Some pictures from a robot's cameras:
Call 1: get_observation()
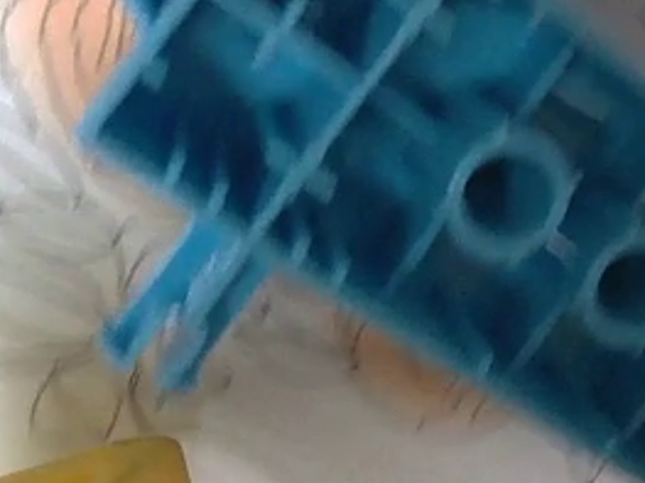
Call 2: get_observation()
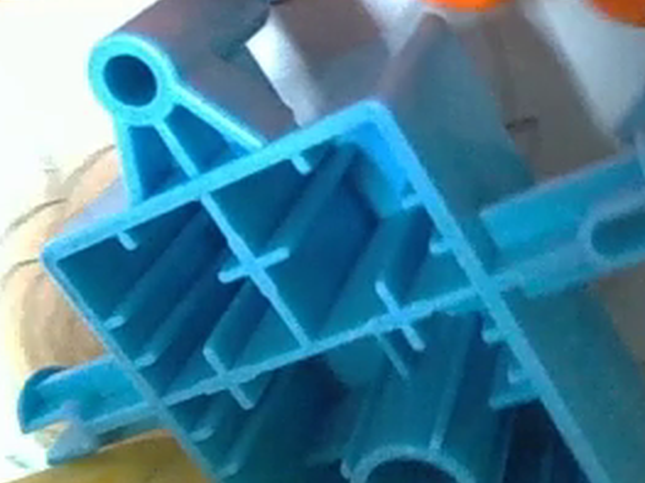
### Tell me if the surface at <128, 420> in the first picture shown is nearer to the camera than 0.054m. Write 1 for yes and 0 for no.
0

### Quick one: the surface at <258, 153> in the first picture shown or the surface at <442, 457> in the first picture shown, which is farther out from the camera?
The surface at <442, 457> in the first picture shown lies farther out.

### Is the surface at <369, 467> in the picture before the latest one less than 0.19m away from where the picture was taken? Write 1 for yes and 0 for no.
1

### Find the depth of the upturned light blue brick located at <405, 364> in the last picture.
About 0.078m from the camera.

